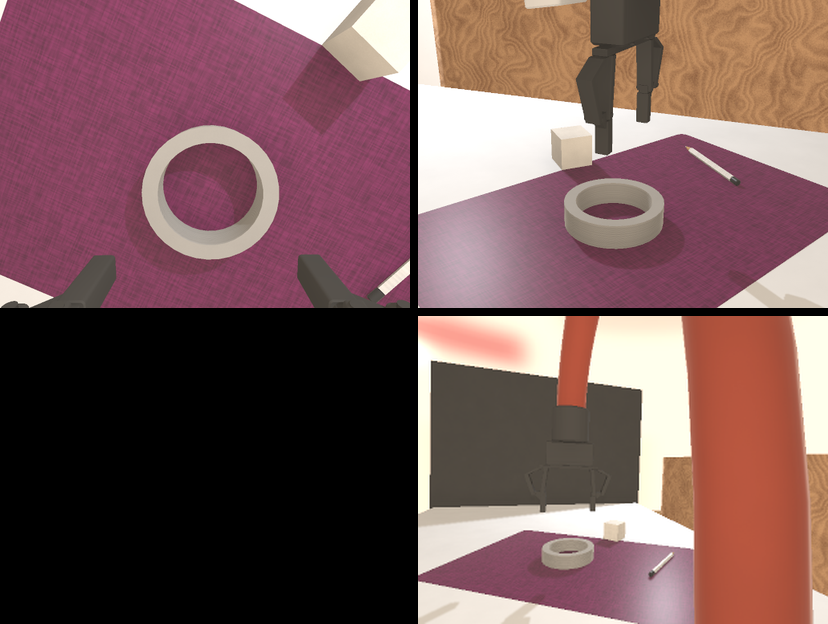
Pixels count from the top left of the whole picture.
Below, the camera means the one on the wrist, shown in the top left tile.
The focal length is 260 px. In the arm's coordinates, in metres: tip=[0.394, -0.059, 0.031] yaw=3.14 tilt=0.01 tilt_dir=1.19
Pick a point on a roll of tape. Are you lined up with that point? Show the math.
Roll of tape: pixel (214, 238)
Where the gripper would land: (206, 199)
Gap right in the picture ≈ 0.005 m
Gap up in the picture ≈ -0.027 m
Picture right, in the arm's axes = (cos(yaw), sin(yaw)) = (cos(3.14), sin(3.14)) = (-1.000, 0.002)
Picture up, in the arm's axes = (-sin(yaw), cos(yaw)) = (-0.002, -1.000)
Move = gap right × picture right + gap up × picture up = 0.005 × (-1.000, 0.002) + (-0.027) × (-0.002, -1.000) = (-0.005, 0.027) m
Target = tip + move = (0.394, -0.059) + (-0.005, 0.027) = (0.389, -0.032) m
Length of the move = √((-0.005)² + 0.027²) = 0.027 m
Lined up (within 0.02 m)? 0.027 ≥ 0.02, so no
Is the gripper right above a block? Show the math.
Block: pixel (373, 38)
Where the gripper would land: (206, 199)
Gap right in the picture ≈ 0.100 m
Gap up in the picture ≈ 0.111 m
Picture right, in the arm's axes = (cos(yaw), sin(yaw)) = (cos(3.14), sin(3.14)) = (-1.000, 0.002)
Picture up, in the arm's axes = (-sin(yaw), cos(yaw)) = (-0.002, -1.000)
Move = gap right × picture right + gap up × picture up = 0.100 × (-1.000, 0.002) + 0.111 × (-0.002, -1.000) = (-0.100, -0.111) m
Target = tip + move = (0.394, -0.059) + (-0.100, -0.111) = (0.294, -0.170) m
Length of the move = √((-0.100)² + (-0.111)²) = 0.149 m
Lined up (within 0.02 m)? 0.149 ≥ 0.02, so no
